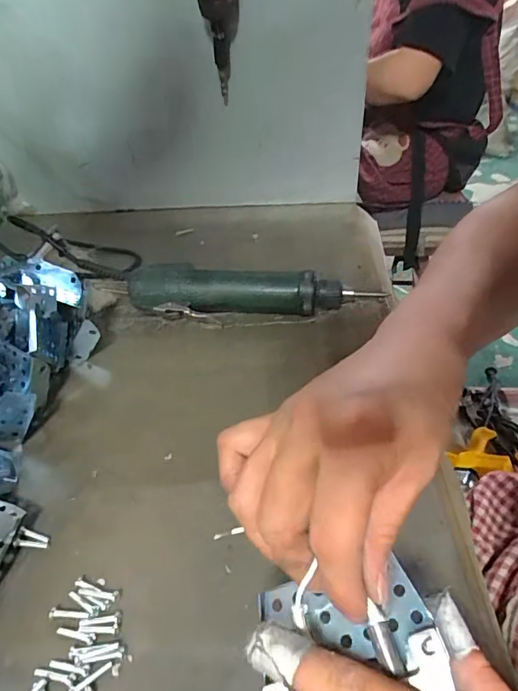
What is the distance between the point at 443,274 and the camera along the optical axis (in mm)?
275

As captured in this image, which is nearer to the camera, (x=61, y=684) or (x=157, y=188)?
(x=61, y=684)

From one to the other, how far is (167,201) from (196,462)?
432 millimetres

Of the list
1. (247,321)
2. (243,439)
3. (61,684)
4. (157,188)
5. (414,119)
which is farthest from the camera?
(414,119)

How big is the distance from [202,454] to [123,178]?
43.5cm

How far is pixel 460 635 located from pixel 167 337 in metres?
0.344

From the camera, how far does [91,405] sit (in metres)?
0.391

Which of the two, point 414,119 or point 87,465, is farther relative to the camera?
point 414,119

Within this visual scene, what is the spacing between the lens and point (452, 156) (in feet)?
3.376

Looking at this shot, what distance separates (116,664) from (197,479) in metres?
0.114

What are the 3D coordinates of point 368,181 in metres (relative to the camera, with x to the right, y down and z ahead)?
(0.236, -0.352, 1.015)

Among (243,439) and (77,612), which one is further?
(77,612)

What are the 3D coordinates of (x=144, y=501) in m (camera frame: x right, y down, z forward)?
(-0.078, 0.107, 0.322)

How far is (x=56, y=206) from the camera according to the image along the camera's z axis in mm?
670

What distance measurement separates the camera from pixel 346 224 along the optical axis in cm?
60.3

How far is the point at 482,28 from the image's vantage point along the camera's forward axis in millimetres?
833

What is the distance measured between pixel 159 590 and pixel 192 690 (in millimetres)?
55

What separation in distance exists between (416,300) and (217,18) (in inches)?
17.43

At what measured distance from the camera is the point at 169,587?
277 millimetres

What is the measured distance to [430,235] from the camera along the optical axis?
1.117 metres

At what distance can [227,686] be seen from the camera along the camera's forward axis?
23.6cm

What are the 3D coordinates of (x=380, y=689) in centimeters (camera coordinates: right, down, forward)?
(4.1, 11.6, 15.8)

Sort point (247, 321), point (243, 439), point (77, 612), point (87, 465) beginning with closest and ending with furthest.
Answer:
point (243, 439), point (77, 612), point (87, 465), point (247, 321)
